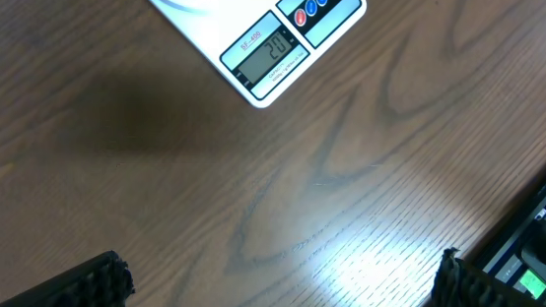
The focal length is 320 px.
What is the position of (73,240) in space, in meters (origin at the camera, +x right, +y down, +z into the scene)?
(-0.186, 0.081, 0.300)

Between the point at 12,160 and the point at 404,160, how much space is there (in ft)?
1.230

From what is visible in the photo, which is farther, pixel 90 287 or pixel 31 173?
pixel 31 173

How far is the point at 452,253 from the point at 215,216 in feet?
0.783

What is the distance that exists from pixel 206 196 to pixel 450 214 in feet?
0.800

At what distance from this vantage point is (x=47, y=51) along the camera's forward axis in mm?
313

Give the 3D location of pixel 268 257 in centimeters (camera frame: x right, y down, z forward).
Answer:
(-0.4, 10.0, 30.5)

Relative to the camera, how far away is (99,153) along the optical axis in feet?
1.007

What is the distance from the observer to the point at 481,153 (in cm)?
31.9

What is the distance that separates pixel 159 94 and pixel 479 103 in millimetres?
323

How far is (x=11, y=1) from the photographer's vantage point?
31.5cm

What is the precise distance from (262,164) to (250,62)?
9.6 cm

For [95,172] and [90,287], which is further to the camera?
[95,172]

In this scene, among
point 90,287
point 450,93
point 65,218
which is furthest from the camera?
point 450,93

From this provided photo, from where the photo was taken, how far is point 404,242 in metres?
0.310

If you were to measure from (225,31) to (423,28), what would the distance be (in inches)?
7.95

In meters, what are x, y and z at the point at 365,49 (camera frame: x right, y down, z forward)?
(0.093, -0.105, 0.323)

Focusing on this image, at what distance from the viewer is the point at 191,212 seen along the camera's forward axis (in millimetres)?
306

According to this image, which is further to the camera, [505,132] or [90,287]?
[505,132]

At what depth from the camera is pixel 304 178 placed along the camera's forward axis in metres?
0.312

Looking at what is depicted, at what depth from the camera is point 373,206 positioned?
31.2cm

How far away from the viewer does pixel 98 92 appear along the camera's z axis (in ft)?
1.021

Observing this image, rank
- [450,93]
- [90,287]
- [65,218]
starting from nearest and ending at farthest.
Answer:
[90,287]
[65,218]
[450,93]
